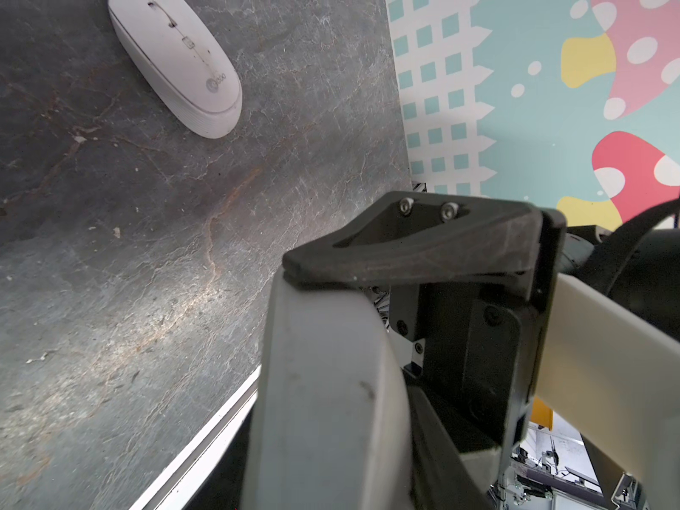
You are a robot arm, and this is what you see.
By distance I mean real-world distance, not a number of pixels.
distance from the spot at (87, 170) to the spot at (16, 407) is roughly 12.6 cm
The camera sees the spot at (16, 407) at a depth of 15.0 cm.
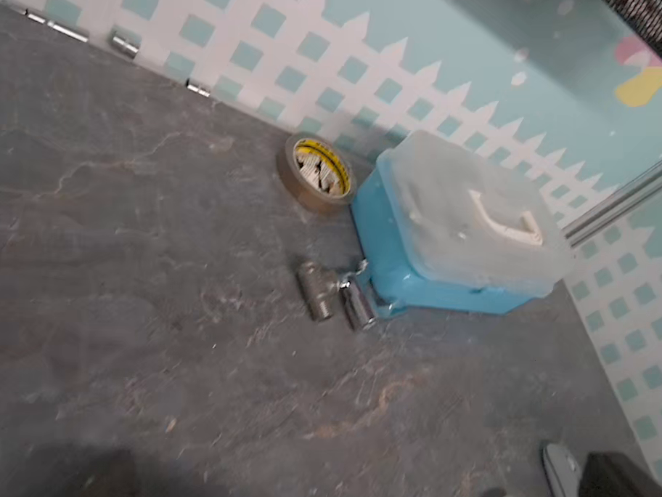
distance from the spot at (28, 22) to the spot at (150, 100) is roughly 11.9 cm
The camera sees the spot at (224, 379) at a depth of 38.8 cm.
